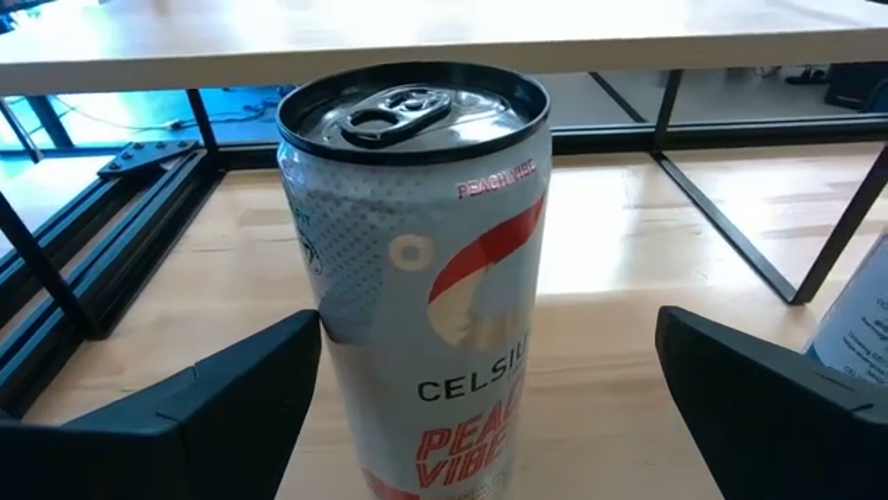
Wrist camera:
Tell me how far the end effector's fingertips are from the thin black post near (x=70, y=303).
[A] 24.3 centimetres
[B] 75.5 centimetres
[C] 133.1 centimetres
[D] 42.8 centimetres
A
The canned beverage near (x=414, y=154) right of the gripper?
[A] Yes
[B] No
B
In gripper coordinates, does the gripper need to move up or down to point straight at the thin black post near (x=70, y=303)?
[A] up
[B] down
B
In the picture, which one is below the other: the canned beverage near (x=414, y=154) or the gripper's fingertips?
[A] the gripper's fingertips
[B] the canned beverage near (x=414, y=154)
A
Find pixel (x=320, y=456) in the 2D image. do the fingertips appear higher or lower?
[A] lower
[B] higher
B
